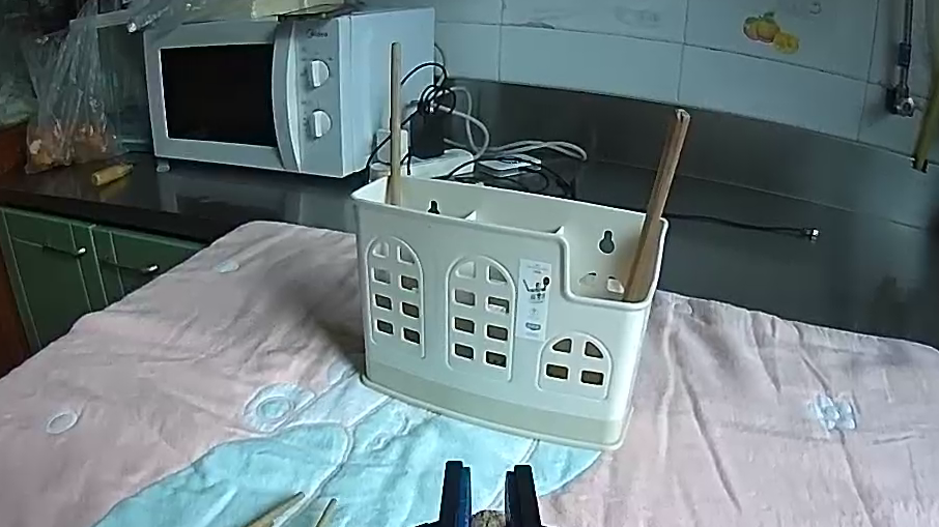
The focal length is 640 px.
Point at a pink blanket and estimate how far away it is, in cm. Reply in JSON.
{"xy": [794, 480], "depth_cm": 37.7}
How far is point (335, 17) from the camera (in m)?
0.79
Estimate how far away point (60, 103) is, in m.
1.02
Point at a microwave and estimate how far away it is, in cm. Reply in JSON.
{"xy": [293, 93], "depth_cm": 85.2}
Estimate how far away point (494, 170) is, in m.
0.96
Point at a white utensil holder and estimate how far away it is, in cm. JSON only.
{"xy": [494, 313], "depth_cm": 38.7}
